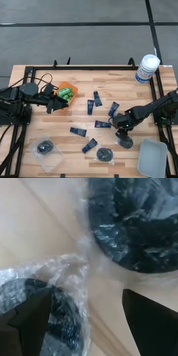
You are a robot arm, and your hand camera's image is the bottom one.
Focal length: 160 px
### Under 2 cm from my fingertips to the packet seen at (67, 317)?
no

